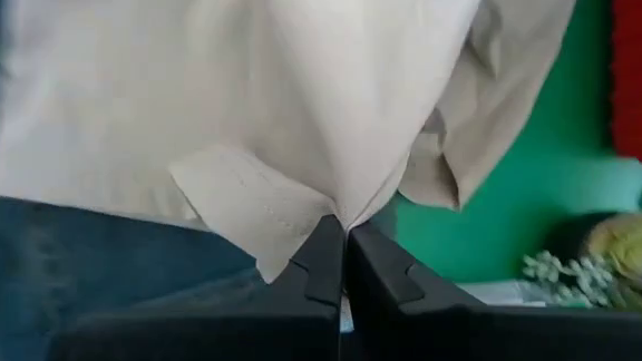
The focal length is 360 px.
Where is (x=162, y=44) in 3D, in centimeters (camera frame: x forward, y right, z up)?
(24.5, -11.1, 9.5)

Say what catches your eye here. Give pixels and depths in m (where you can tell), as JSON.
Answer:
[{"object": "jeans", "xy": [97, 264], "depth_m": 0.254}, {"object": "khaki garment", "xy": [331, 201]}]

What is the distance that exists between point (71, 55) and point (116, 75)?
30 millimetres

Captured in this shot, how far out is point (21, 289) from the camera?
244 mm

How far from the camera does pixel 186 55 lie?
0.247 meters

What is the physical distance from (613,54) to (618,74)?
0.095 ft

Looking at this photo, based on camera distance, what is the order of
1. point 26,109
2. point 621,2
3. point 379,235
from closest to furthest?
1. point 379,235
2. point 26,109
3. point 621,2

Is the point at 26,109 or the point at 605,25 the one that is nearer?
the point at 26,109

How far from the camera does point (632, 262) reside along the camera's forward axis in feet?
1.095

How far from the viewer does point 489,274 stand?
39.9cm

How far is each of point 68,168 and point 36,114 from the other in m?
0.040

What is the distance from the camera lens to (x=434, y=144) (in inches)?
13.37

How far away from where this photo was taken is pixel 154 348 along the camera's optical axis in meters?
0.034

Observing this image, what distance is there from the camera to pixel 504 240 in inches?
15.88

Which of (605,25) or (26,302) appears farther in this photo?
(605,25)

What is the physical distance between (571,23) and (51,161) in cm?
51.8

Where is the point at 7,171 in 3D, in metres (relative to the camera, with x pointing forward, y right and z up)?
(0.227, -0.206, 0.006)

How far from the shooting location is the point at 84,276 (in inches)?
9.91
